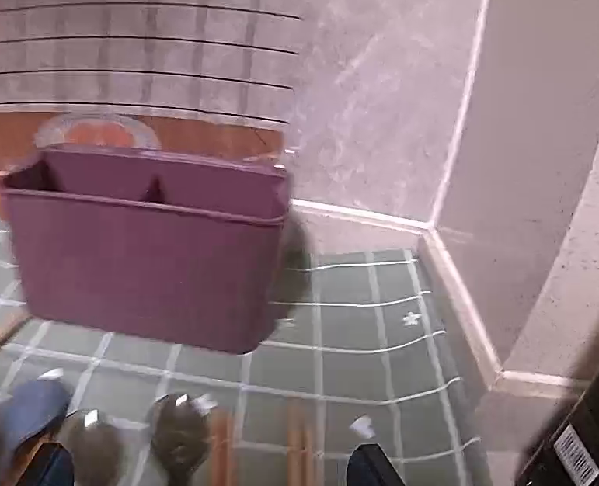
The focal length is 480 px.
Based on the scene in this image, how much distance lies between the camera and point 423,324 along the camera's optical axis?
34.6cm

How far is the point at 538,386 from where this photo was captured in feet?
0.873

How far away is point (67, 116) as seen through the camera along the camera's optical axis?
1.261 ft

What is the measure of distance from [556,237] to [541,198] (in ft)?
0.106

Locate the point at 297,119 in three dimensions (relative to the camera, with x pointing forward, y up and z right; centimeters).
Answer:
(39.6, 10.5, 0.1)

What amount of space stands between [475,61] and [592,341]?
0.782ft

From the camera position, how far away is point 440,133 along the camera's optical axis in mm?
402

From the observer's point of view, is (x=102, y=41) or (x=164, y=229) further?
(x=102, y=41)

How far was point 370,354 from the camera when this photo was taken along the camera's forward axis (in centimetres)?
33.6

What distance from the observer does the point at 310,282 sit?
0.404 metres

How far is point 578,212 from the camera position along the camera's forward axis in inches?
8.75

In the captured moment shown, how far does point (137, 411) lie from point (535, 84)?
0.324m

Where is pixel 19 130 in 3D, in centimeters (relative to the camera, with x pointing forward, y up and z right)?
(38.6, 11.6, -25.4)

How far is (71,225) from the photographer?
0.882 ft

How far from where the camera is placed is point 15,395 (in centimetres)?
23.5

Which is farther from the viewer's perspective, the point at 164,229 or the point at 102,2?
the point at 102,2

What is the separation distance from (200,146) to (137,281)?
0.160 m

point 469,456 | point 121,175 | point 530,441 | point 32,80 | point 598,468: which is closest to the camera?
point 598,468

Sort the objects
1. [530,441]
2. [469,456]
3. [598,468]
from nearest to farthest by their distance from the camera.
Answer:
1. [598,468]
2. [469,456]
3. [530,441]

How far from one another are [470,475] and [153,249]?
9.04 inches

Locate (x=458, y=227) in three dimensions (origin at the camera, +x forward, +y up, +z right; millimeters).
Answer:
(381, 16, 132)

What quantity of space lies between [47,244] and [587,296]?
0.333 metres

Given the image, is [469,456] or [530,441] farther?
[530,441]
